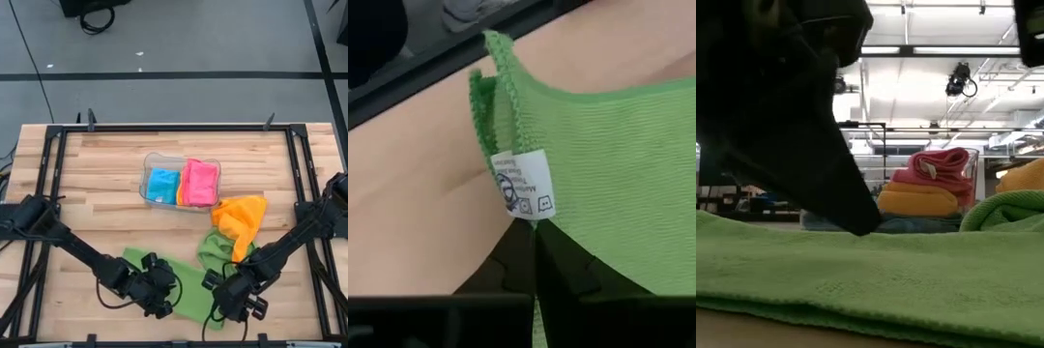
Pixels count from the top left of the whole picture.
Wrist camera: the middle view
What would you say the width of the tag located at [524, 184] is?
Answer: 1.7 cm
Could you estimate how far the tag located at [524, 184] is from the camera?
A: 6.2 cm
B: 10.1 cm
Answer: B: 10.1 cm
